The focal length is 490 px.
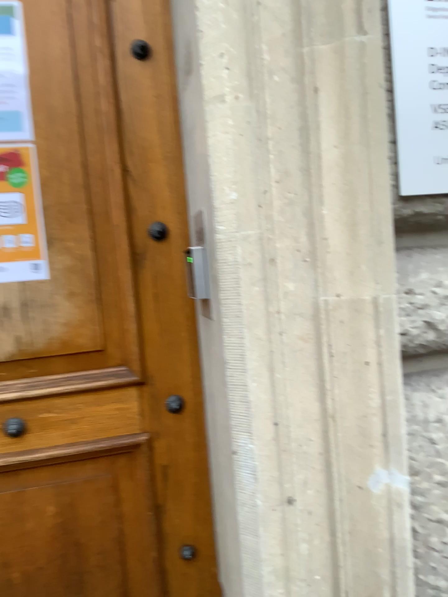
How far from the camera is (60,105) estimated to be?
1094 millimetres

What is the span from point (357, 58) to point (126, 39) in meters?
0.57

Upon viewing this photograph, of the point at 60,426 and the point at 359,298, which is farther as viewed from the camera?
the point at 60,426

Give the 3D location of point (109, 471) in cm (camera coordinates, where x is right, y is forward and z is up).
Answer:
(-27, 116, -42)

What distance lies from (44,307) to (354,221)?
70 cm

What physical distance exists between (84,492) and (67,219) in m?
0.63

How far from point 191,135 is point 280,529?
2.43 ft

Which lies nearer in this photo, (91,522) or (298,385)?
(298,385)

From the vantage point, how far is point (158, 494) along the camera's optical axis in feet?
3.82

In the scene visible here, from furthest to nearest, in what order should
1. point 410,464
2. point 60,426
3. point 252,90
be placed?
point 60,426 > point 410,464 > point 252,90

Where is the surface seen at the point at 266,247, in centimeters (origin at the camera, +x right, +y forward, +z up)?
(7, 80, 7)

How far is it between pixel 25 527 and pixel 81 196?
0.76m

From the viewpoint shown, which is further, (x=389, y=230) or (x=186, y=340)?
(x=186, y=340)

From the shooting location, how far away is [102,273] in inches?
44.5

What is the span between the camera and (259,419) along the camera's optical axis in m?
0.83

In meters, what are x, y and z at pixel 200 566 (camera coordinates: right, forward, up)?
(-0.05, 1.18, -0.66)

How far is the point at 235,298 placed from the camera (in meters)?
0.81

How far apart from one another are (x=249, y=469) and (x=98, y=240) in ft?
2.00

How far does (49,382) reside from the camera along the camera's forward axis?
110cm

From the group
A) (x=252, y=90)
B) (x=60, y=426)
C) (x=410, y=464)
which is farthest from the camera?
(x=60, y=426)

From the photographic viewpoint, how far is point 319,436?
0.83 m

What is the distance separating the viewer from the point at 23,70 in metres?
1.08

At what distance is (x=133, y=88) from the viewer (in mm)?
1112
